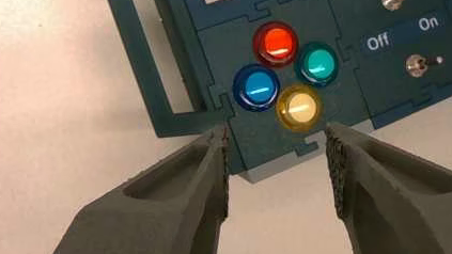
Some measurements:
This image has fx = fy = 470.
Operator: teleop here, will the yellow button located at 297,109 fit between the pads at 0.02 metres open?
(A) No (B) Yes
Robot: (A) No
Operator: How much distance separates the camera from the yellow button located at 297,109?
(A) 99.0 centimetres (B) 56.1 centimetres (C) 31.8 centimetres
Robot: (C) 31.8 centimetres
